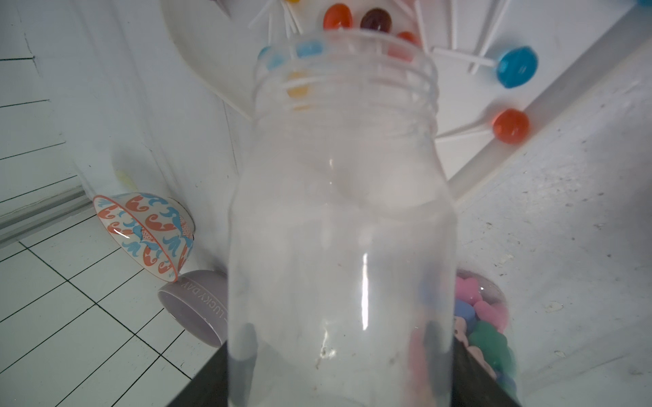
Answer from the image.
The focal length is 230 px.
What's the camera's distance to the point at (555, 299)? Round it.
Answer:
6 in
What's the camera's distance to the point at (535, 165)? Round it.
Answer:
5 in
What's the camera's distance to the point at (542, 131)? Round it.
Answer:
4 in
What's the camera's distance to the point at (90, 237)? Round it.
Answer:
17 in
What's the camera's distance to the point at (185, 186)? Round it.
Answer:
10 in
